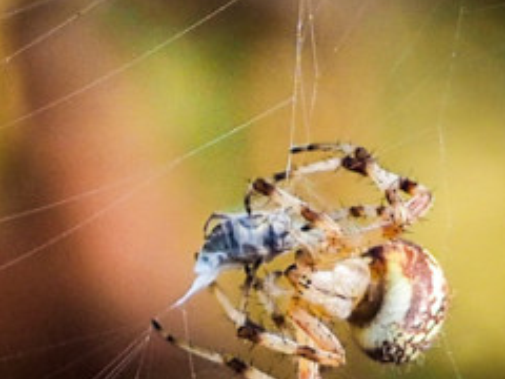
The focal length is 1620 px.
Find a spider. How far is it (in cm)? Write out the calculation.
Pixel: (322, 272)
Edges: (152, 321), (428, 251)
Size in pixels = √((428 − 152)² + (321 − 251)²) = 285 px
Real size ≈ 1.9 cm
Depth = focal length × real size / size in pixels = 1620 × 1.9 / 285 = 10.8 cm
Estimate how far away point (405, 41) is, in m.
0.143
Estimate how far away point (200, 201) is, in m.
0.135
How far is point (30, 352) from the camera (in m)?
0.129
